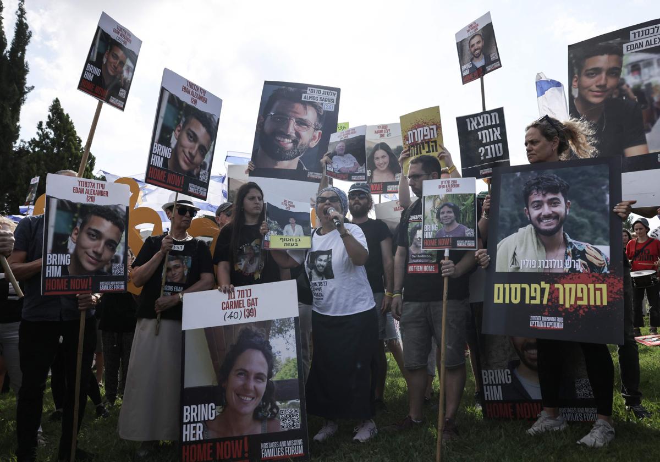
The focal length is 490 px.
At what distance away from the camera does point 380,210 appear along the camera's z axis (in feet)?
19.8

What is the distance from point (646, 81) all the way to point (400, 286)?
2.71 m

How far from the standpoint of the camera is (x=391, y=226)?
19.3 ft

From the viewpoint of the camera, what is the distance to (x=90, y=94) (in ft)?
12.8

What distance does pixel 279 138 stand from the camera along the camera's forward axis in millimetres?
5352

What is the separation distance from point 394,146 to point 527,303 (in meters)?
3.26

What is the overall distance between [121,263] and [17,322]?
1884 millimetres

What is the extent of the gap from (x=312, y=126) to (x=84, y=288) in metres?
2.96

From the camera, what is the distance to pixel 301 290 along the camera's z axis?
15.4 ft

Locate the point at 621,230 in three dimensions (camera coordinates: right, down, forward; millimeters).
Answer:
(1943, -2, 3266)

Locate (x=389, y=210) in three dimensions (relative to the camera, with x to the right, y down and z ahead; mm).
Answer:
(724, -244, 5949)

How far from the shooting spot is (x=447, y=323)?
401 centimetres

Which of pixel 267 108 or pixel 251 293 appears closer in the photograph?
pixel 251 293

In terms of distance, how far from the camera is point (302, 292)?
4672mm

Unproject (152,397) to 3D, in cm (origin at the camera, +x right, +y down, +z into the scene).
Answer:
(-142, 133, 393)

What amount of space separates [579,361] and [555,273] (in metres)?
1.13

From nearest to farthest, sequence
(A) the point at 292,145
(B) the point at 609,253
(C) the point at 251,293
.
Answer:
(B) the point at 609,253
(C) the point at 251,293
(A) the point at 292,145

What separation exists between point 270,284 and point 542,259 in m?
2.02

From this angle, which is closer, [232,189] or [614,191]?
[614,191]

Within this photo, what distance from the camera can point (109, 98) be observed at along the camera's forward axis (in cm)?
406

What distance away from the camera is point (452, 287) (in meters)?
4.05

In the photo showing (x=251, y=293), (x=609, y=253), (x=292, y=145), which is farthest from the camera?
(x=292, y=145)
